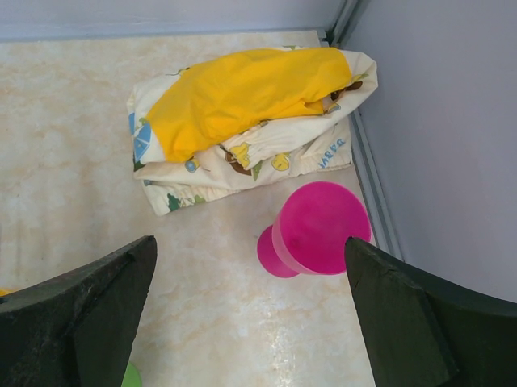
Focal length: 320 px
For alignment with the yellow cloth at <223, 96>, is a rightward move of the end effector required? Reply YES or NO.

NO.

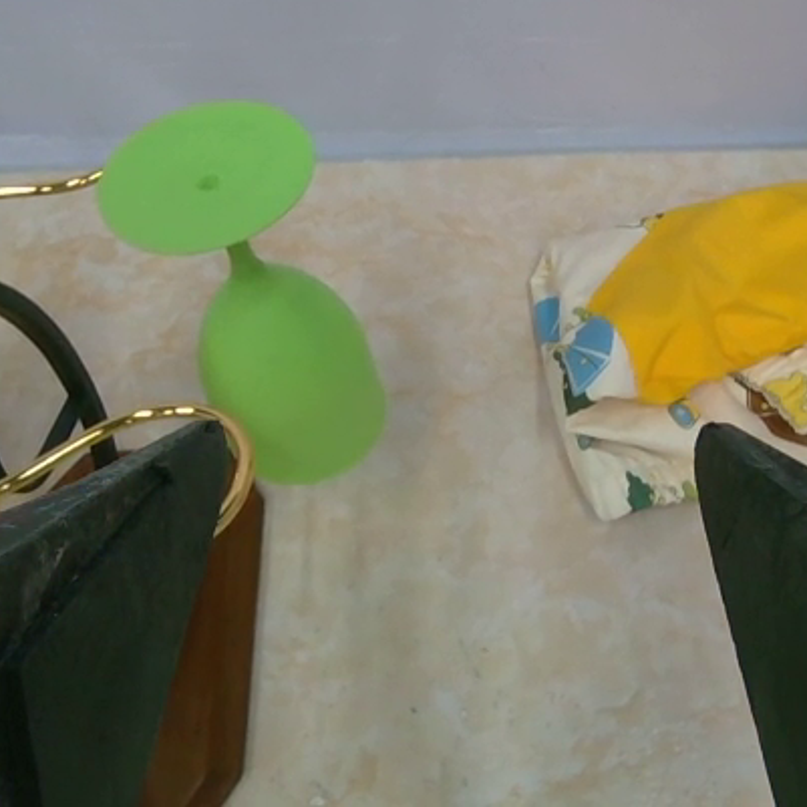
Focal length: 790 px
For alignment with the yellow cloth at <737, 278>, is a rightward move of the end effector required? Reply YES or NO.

YES.

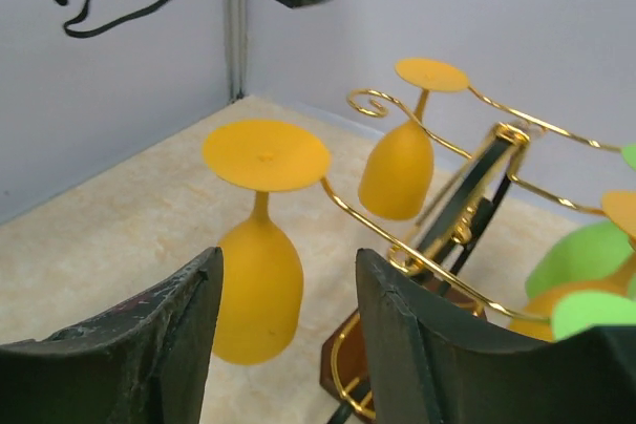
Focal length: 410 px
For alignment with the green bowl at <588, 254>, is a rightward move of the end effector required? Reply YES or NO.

YES.

